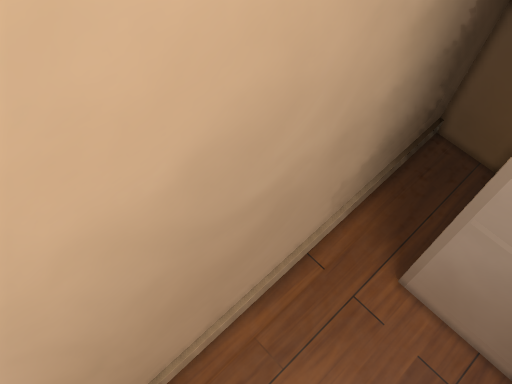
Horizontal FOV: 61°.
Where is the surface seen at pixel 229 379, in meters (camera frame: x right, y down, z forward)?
(-0.079, 0.561, 1.294)

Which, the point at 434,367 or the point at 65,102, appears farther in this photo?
the point at 434,367

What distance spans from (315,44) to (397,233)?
1.090m

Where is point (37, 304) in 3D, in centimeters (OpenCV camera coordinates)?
(-28.0, 14.4, 55.5)

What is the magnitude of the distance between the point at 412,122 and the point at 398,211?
34.7 cm

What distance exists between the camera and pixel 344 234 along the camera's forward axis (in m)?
1.556

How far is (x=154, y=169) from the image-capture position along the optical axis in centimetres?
54.4

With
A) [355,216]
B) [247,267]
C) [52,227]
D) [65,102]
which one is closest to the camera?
[65,102]

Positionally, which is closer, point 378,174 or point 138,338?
point 138,338

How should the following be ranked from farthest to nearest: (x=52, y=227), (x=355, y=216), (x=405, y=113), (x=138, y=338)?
1. (x=355, y=216)
2. (x=405, y=113)
3. (x=138, y=338)
4. (x=52, y=227)

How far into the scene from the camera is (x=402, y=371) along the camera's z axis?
1322 millimetres

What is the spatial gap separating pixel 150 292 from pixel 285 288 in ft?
2.383

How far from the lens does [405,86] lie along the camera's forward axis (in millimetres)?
1106

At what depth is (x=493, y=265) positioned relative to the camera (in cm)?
107.4

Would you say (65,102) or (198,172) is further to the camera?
(198,172)

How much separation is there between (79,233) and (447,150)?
1.611m

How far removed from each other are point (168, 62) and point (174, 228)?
0.321 meters

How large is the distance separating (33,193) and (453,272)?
112.4 centimetres

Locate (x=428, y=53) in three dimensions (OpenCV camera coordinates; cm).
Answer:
(42.3, -33.9, 106.1)

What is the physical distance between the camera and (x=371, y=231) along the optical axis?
1565 mm

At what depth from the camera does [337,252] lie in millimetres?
1518

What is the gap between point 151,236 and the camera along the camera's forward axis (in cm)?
65.5

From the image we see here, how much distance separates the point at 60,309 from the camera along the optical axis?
0.604 metres
